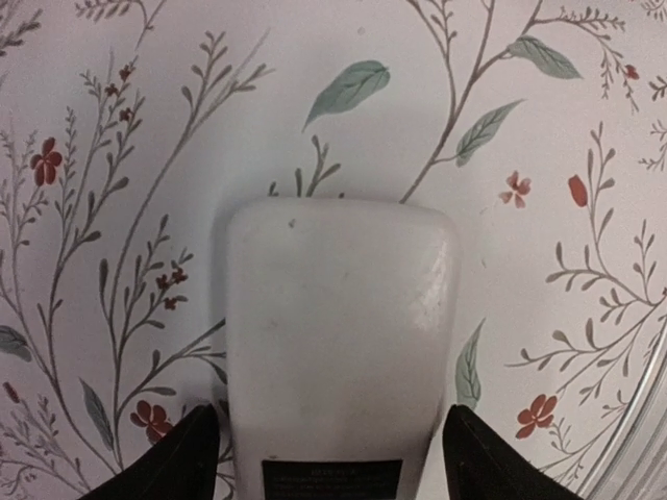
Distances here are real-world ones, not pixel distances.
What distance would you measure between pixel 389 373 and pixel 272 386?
0.027 m

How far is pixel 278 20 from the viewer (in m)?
0.084

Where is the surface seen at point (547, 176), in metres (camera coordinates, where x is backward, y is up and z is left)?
(-0.093, 0.021, -0.066)

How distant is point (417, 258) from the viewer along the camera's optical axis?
0.247ft

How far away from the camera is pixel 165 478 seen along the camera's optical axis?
0.193ft

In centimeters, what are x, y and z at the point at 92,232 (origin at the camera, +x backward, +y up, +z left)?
(-8.7, 0.3, 6.9)

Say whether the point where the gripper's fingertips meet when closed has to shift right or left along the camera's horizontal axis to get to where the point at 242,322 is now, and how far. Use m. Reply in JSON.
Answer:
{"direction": "left", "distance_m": 0.019}

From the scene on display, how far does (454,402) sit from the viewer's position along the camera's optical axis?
10.0 cm

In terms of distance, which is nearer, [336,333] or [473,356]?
[336,333]

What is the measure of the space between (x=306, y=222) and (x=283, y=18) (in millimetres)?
60

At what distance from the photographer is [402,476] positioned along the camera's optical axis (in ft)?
0.270

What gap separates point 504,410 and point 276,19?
5.55 inches

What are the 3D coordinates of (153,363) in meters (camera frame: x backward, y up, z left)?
(-0.093, -0.035, 0.052)

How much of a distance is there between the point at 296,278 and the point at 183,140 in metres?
0.049

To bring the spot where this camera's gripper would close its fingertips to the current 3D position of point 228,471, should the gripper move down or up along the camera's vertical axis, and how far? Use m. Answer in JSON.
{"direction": "down", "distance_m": 0.023}

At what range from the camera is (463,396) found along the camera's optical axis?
0.100m

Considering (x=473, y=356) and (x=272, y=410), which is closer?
(x=272, y=410)

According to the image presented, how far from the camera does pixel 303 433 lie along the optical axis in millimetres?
78

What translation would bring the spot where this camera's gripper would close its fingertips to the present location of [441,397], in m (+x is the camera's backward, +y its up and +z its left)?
(-0.007, 0.005, -0.034)

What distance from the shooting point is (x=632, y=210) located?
97 mm

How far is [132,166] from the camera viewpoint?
8.6cm

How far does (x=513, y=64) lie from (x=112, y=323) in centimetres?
14.4

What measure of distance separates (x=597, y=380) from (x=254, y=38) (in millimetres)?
166

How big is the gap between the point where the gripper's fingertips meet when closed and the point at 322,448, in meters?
0.014
